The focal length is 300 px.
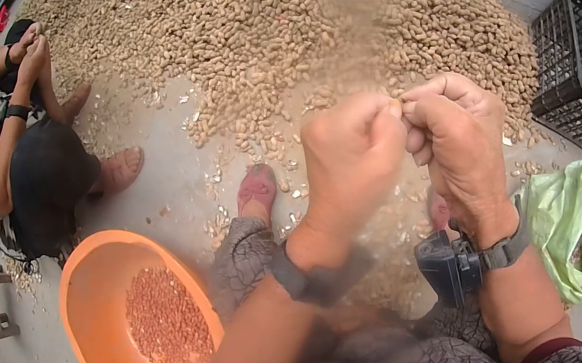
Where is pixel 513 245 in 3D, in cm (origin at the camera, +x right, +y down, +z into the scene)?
(17.0, 4.9, 17.8)

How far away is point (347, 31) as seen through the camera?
721mm

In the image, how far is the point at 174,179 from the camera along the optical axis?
29.90 inches

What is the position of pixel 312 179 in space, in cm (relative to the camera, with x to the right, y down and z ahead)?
(1.4, -0.1, 20.2)

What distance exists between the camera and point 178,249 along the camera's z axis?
29.23 inches

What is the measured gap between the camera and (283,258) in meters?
0.22

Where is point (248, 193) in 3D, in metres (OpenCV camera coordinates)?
(-0.097, 0.026, 0.671)

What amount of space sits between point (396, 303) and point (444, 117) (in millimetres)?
578

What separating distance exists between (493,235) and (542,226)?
1.627 ft

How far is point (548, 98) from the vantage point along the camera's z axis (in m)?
0.58

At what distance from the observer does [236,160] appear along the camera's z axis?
74.7 cm

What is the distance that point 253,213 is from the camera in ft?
2.10

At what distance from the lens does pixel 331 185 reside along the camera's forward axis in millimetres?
191

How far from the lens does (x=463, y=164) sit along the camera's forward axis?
163mm

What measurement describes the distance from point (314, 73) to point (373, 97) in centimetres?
61.0
